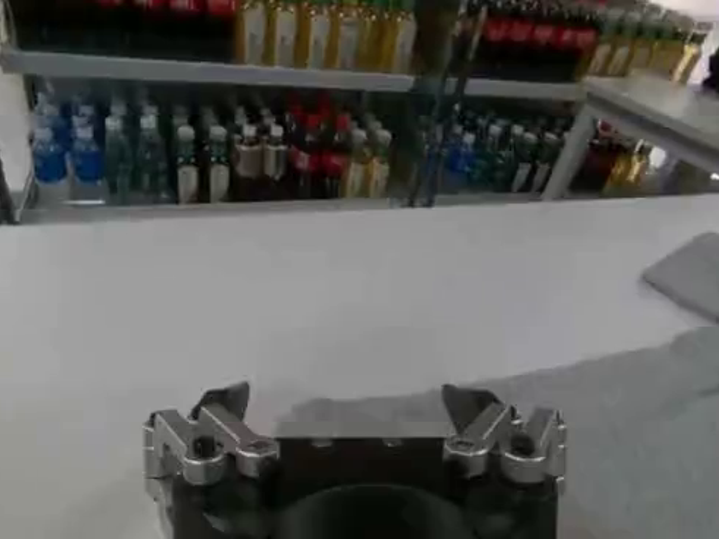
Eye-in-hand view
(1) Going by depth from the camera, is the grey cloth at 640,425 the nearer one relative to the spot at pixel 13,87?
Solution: Yep
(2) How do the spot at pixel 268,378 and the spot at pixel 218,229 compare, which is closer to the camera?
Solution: spot at pixel 268,378
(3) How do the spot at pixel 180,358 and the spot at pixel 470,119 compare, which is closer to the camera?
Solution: spot at pixel 180,358
